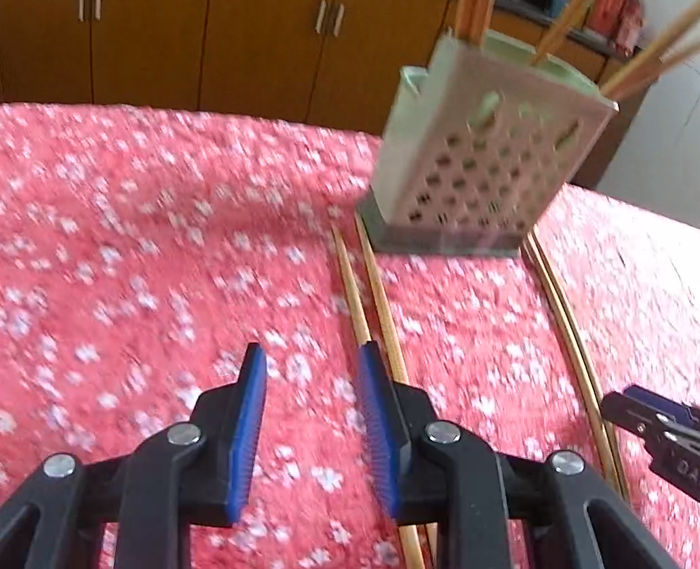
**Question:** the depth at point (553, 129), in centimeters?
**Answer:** 21.7 centimeters.

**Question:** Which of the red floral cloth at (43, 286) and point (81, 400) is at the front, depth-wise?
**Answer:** Point (81, 400).

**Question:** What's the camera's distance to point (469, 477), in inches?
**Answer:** 2.6 inches.

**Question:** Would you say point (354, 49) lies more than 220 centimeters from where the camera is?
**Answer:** No.

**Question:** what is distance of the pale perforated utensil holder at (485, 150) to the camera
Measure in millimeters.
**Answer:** 222 millimeters.

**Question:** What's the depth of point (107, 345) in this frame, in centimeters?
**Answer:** 17.3 centimeters.

